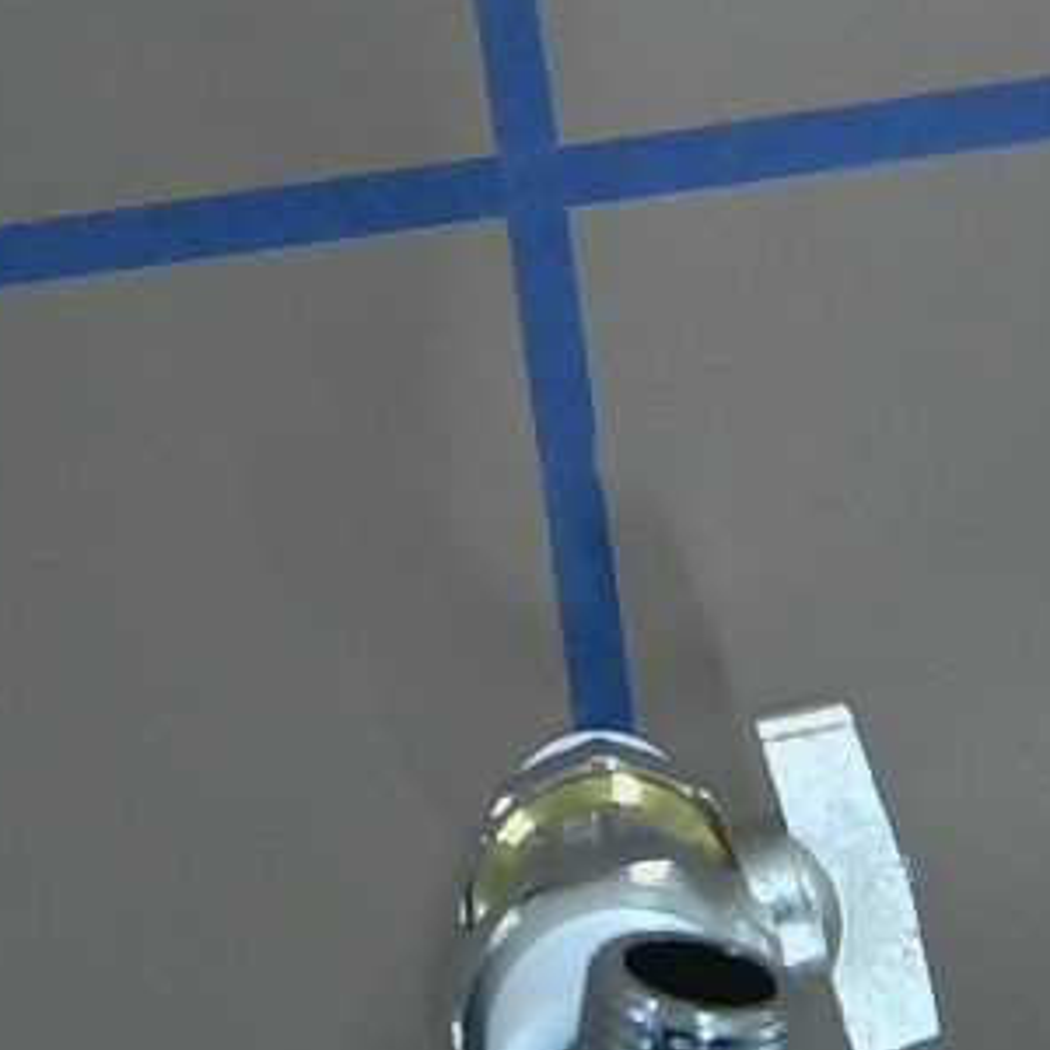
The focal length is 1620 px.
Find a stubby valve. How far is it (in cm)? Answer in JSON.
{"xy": [652, 939], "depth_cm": 15.4}
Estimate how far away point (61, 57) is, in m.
0.264
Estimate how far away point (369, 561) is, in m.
0.265
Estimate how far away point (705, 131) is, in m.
0.260
